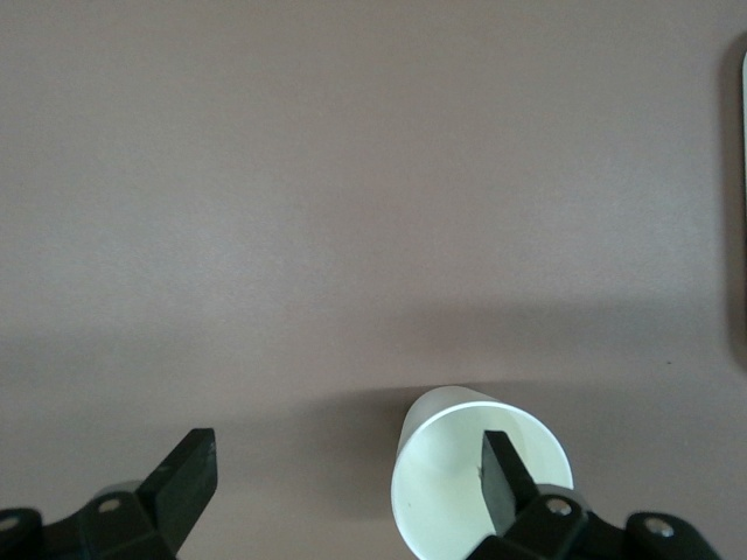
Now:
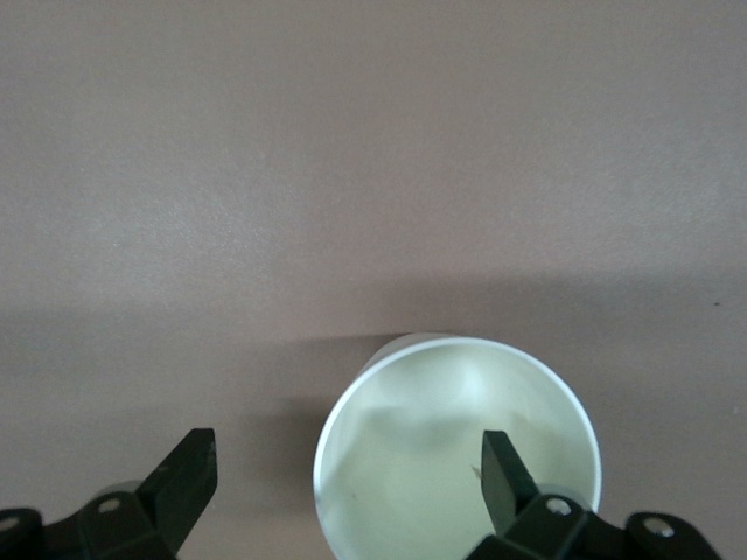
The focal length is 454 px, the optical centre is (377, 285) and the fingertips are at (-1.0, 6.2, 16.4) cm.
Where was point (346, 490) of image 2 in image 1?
[404, 503]
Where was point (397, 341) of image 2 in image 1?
[426, 396]
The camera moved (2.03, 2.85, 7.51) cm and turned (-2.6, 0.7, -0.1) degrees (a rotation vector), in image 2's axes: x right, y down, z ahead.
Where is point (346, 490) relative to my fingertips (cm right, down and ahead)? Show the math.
Same point in image 1: (404, 503)
Lens distortion: small
Corrected for the turn = (404, 503) rotated by (2.6, -0.7, 0.1) degrees = (398, 478)
Disparity in x = 398 - 346 = 52 px
Pixels from centre = 398 - 377 = 21 px
Depth = (focal length · move right - pixels from centre · move ahead) / disparity = (454 · 2.03 - 21 · 7.51) / 52 = (921.62 - 157.71) / 52 = 763.91 / 52 = 14.7 cm
Right of the camera = (x - centre x) · depth / focal length = (346 - 377) · 14.7 / 454 = -1.0 cm
Down from the camera = (y - centre y) · depth / focal length = (490 - 285) · 14.7 / 454 = 6.6 cm
From the fingertips = (right, down, depth) - fingertips = (-1.0, 6.6, 14.7) - (-1.0, 6.2, 16.4) = (0.0, 0.4, -1.7) cm
Would the fingertips close on that exact spot? yes
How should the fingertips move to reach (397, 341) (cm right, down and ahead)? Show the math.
Same point in image 1: (426, 396)
Lens distortion: small
Corrected for the turn = (426, 396) rotated by (2.6, -0.7, 0.1) degrees = (420, 374)
Disparity in y = 374 - 341 = 33 px
Pixels from centre = 374 - 285 = 89 px
Depth = (focal length · move down - pixels from centre · move ahead) / disparity = (454 · 2.85 - 89 · 7.51) / 33 = (1293.9 - 668.39) / 33 = 625.51 / 33 = 19.0 cm
Right of the camera = (x - centre x) · depth / focal length = (397 - 377) · 19.0 / 454 = 0.8 cm
Down from the camera = (y - centre y) · depth / focal length = (341 - 285) · 19.0 / 454 = 2.3 cm
From the fingertips = (right, down, depth) - fingertips = (0.8, 2.3, 19.0) - (-1.0, 6.2, 16.4) = (1.8, -3.9, 2.6) cm
Would the fingertips close on that exact spot? no
